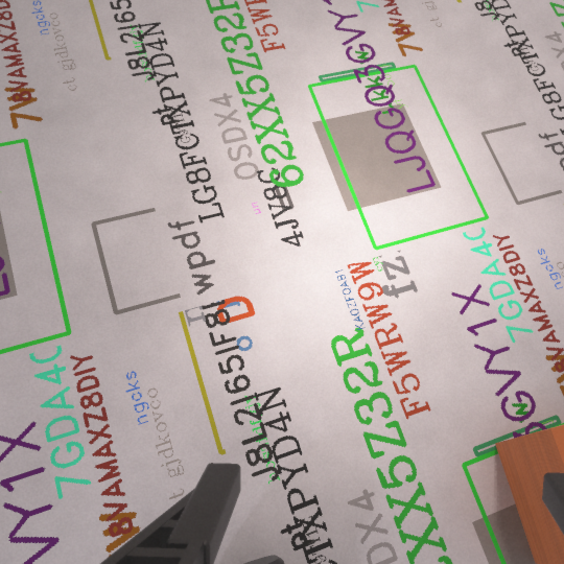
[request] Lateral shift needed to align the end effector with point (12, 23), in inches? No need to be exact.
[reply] 7 in left
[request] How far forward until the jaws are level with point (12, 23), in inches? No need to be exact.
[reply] 6 in
